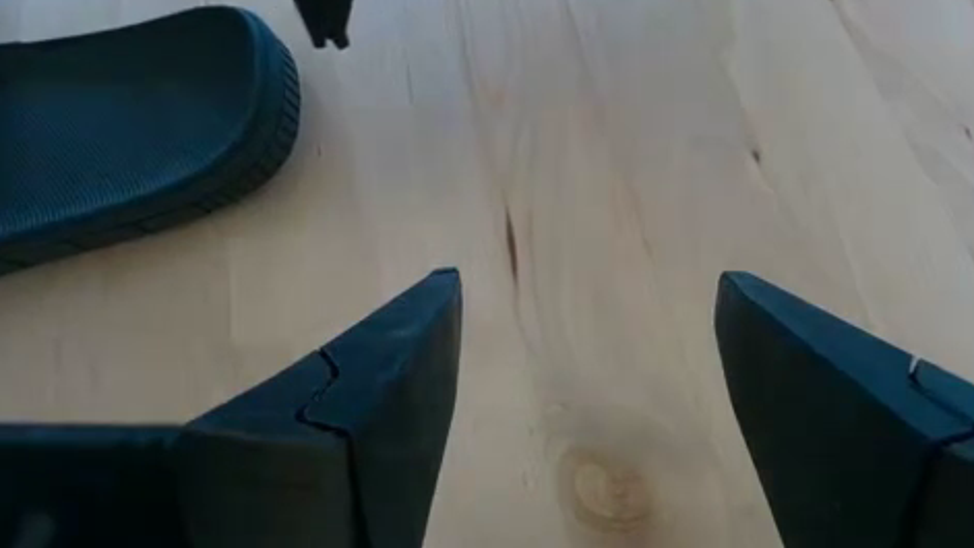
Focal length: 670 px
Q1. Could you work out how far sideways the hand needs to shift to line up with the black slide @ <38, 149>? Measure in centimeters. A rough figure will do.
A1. It comes to 19 cm to the left.

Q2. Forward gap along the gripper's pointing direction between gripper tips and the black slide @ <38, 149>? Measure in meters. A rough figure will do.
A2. 0.14 m forward.

